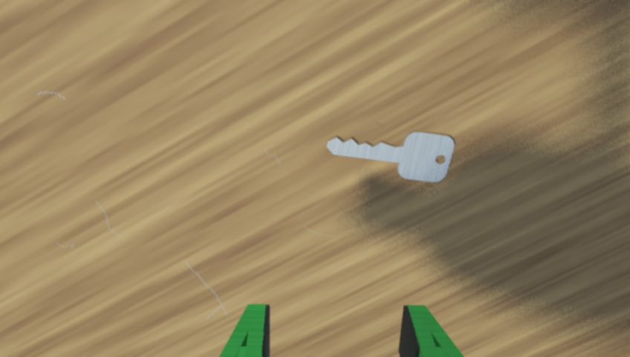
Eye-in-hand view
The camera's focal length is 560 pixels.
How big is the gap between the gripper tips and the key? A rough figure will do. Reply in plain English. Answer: approx 104 millimeters
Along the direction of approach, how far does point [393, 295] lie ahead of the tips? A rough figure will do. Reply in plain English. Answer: Looks like 102 millimeters.
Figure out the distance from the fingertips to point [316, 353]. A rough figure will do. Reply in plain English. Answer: approx 140 millimeters
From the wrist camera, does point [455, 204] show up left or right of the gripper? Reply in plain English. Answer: Looks like right.
